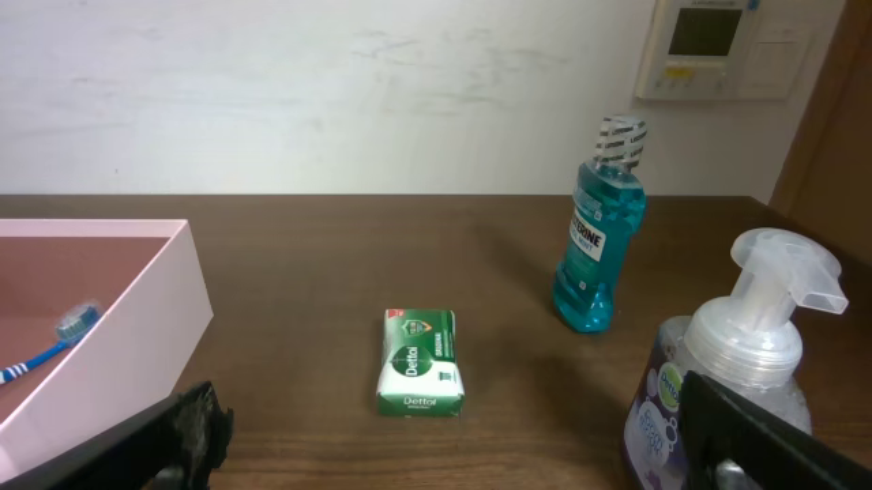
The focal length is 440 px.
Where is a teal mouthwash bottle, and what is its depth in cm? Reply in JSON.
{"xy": [609, 195], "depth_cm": 32.8}
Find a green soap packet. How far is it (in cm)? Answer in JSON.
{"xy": [418, 380], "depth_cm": 28.9}
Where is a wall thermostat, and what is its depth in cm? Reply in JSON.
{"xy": [706, 34], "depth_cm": 55.0}
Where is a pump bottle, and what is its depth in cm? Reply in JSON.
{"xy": [737, 345], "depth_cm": 19.2}
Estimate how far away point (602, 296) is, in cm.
37.1
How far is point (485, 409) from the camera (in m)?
0.305
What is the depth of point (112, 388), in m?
0.226
